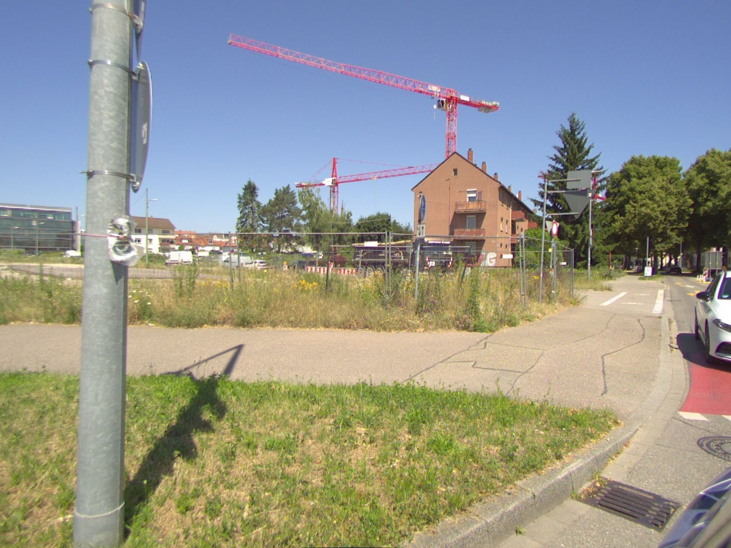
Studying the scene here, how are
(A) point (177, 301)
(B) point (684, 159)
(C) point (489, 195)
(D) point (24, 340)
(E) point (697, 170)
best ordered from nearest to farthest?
1. (D) point (24, 340)
2. (A) point (177, 301)
3. (C) point (489, 195)
4. (E) point (697, 170)
5. (B) point (684, 159)

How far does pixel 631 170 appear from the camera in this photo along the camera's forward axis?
2837 inches

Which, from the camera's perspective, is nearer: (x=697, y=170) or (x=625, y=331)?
(x=625, y=331)

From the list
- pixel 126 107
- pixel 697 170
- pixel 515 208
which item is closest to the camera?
pixel 126 107

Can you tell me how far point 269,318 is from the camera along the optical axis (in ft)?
30.8

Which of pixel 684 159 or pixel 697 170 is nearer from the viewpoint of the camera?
pixel 697 170

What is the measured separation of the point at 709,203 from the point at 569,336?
6809 centimetres

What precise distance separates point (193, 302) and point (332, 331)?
3177 millimetres

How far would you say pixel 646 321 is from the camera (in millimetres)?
11449

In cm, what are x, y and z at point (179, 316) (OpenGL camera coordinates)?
(-376, -82, -906)

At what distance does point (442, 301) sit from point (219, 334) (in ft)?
15.4

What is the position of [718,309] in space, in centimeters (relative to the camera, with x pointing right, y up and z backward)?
(562, -55, -742)

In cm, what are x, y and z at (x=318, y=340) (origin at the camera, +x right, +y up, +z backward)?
(-82, -112, -794)

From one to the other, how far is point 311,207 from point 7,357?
63509 millimetres

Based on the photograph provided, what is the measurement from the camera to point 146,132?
6.52ft

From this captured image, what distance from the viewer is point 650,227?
60589 mm

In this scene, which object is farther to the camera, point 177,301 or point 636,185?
point 636,185

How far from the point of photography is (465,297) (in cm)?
1015

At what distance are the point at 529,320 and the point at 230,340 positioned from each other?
6809 mm

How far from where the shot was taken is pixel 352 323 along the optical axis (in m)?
9.20

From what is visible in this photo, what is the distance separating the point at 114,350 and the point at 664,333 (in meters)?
10.4

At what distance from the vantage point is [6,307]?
9.55m

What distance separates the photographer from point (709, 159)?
64.2 meters
